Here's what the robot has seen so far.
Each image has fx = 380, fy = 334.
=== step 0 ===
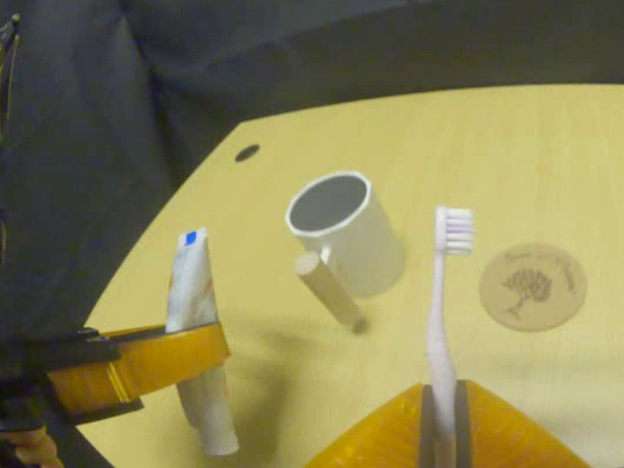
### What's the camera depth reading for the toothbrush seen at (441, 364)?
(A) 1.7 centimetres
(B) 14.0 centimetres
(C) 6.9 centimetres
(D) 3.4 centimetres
B

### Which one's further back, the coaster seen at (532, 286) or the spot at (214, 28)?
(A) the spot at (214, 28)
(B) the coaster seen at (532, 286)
A

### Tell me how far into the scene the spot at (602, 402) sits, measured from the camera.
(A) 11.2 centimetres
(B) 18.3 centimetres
B

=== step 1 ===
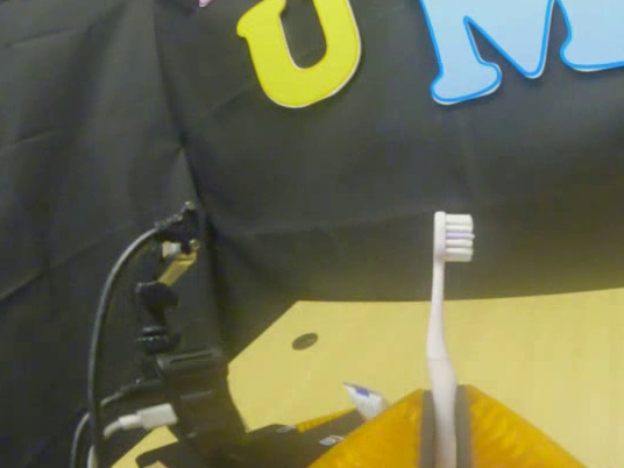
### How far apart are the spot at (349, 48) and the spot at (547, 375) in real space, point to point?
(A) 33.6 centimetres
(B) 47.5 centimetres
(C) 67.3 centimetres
C

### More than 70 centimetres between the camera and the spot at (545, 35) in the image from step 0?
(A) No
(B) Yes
A

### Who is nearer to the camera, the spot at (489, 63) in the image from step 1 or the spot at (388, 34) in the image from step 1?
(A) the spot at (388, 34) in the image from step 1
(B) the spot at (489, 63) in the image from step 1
B

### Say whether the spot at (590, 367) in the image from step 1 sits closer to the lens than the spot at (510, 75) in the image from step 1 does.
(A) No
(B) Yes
B

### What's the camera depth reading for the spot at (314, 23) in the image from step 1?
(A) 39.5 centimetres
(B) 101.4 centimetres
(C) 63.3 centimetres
C

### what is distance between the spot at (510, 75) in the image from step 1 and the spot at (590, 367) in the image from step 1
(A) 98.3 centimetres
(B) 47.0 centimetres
B

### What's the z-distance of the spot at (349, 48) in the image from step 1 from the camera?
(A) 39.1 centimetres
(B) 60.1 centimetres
B

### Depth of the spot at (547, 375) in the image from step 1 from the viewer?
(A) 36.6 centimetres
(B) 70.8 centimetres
A

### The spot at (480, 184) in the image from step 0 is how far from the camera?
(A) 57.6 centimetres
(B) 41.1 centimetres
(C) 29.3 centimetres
B

